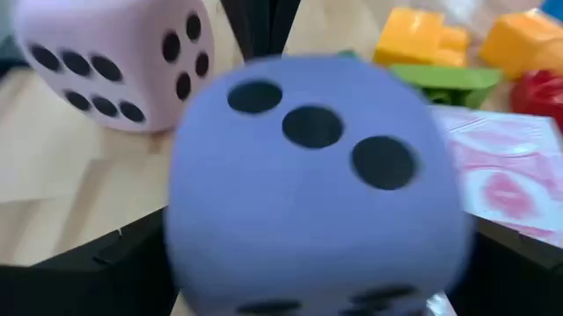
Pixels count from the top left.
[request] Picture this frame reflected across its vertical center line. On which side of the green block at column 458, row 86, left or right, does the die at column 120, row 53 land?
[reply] Right
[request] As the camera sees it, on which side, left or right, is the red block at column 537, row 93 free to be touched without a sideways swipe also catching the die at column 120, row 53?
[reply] Right
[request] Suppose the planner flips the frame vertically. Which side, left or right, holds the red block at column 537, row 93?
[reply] Right
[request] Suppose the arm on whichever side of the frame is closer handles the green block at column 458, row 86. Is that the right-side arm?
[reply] Yes
